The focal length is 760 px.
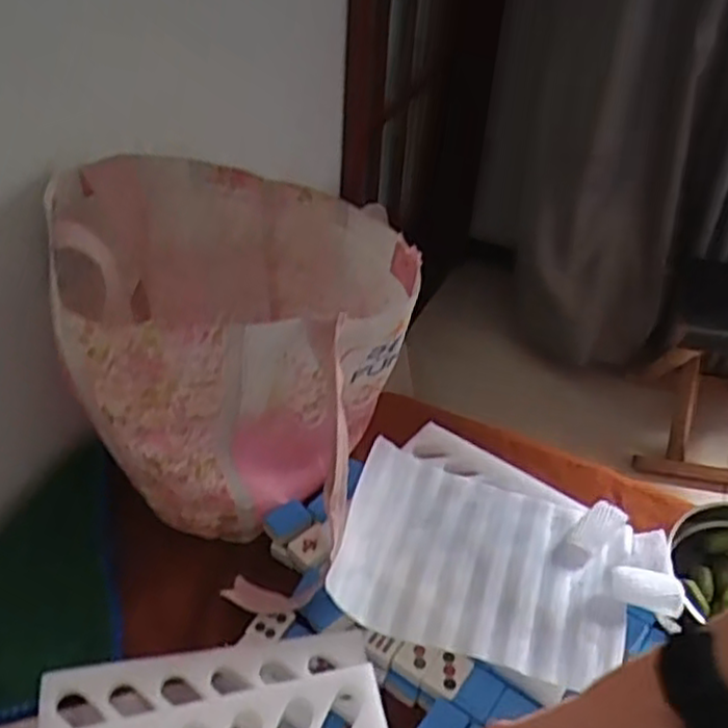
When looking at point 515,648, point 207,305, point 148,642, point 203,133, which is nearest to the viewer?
point 515,648

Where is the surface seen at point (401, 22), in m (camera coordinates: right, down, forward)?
(0.051, -0.460, 1.026)

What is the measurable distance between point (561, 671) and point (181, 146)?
3.286ft

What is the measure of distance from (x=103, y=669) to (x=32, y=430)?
258 mm

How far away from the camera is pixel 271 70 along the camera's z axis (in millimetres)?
999

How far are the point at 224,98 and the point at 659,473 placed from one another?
4.026 feet

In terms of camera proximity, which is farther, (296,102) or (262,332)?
(296,102)

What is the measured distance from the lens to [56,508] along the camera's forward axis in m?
0.748

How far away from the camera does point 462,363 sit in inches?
75.08

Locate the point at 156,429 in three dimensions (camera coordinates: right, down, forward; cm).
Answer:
(-17.7, 5.5, 64.9)

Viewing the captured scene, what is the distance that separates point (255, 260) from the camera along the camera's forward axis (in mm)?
747

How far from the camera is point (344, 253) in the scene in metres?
0.709

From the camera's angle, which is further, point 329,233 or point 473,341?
point 473,341

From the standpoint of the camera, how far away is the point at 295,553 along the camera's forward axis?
757mm

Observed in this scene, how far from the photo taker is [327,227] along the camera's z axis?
68.9 centimetres

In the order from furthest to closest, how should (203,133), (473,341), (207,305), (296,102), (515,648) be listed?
1. (473,341)
2. (203,133)
3. (296,102)
4. (207,305)
5. (515,648)

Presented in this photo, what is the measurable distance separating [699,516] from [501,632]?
30.9cm

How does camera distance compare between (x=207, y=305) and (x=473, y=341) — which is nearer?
(x=207, y=305)

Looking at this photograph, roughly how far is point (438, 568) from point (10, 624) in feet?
1.298

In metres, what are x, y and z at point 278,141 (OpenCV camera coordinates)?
(-0.128, -0.331, 1.138)

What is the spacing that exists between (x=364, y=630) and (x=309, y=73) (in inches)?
26.31

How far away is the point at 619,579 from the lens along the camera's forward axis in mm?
697

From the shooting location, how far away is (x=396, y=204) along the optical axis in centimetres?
205.8
